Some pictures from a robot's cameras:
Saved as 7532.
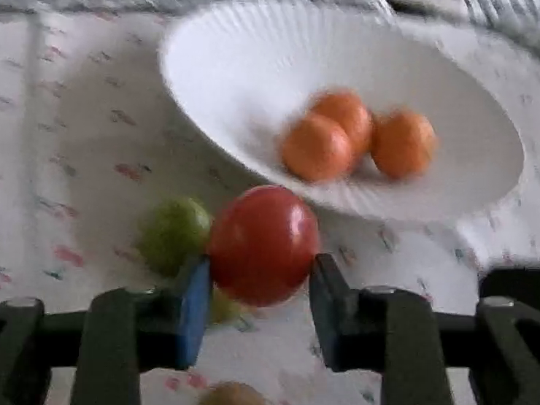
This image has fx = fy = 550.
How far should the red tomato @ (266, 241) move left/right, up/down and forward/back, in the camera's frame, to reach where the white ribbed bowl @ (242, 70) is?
0.5 inches left, 2.7 inches up and 7.2 inches forward
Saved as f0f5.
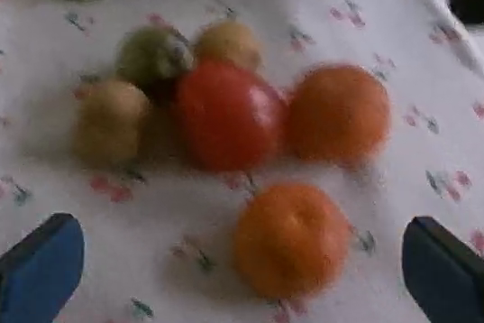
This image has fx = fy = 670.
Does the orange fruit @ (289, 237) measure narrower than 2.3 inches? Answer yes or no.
yes
